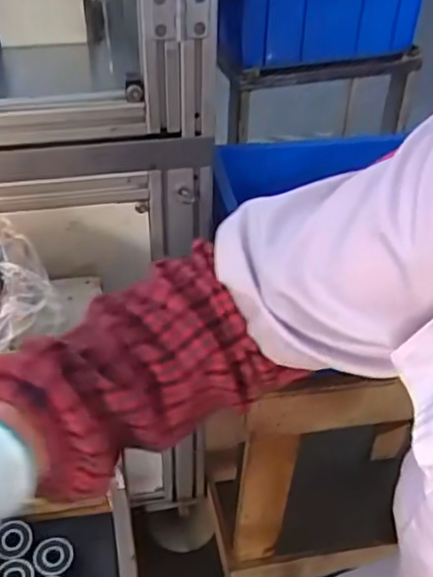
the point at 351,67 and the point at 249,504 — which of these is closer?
the point at 249,504

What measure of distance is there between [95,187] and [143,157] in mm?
71

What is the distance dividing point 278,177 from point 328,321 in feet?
2.20

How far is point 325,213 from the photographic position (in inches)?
13.48

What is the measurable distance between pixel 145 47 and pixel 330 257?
423mm

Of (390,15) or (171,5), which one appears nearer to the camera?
(171,5)

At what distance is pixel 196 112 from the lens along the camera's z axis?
2.399 ft

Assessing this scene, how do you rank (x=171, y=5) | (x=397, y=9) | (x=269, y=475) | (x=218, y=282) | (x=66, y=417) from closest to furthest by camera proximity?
(x=66, y=417), (x=218, y=282), (x=171, y=5), (x=269, y=475), (x=397, y=9)

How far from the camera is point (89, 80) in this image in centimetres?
109.5

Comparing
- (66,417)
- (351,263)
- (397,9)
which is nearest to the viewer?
(66,417)

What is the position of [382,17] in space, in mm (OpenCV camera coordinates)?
(384, -624, 1516)

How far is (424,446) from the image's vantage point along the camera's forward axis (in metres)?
0.28

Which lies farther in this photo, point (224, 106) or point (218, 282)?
point (224, 106)

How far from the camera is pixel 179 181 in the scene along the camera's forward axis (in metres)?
0.77

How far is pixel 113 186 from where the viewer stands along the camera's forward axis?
75.6cm

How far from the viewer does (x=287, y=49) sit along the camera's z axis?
4.930 ft

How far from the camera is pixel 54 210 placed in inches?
30.13

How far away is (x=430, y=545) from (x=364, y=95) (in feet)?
5.20

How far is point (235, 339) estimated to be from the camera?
365mm

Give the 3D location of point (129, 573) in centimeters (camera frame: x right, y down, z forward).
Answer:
(-6.7, 22.0, 45.2)

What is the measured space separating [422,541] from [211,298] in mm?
173

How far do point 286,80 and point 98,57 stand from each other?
0.63 meters

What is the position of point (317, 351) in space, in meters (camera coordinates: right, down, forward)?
(0.058, 0.037, 0.356)
